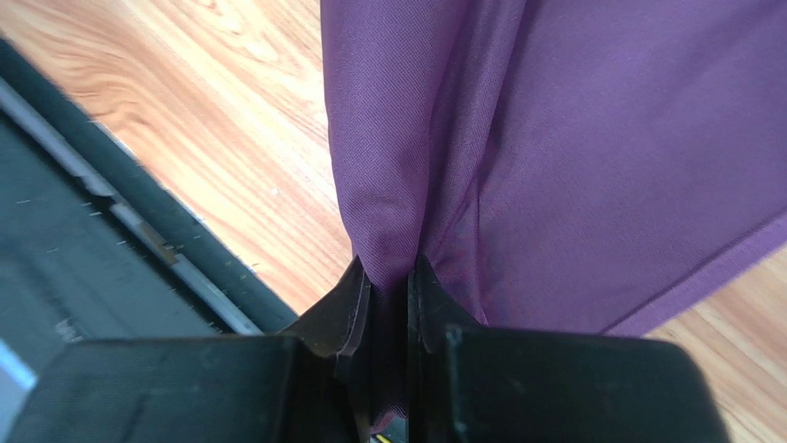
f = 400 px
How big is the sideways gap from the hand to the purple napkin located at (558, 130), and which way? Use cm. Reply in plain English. The left/right gap between the gripper fingers and the purple napkin located at (558, 130) measures 5.9 cm to the right.
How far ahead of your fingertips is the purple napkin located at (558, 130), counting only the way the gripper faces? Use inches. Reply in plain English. The along-axis distance from the fingertips to the purple napkin located at (558, 130) works out to 1.1 in.
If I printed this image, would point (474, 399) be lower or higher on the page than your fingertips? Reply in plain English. Point (474, 399) is lower in the image.
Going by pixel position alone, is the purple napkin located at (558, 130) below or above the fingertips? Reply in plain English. In the photo, the purple napkin located at (558, 130) is above the fingertips.
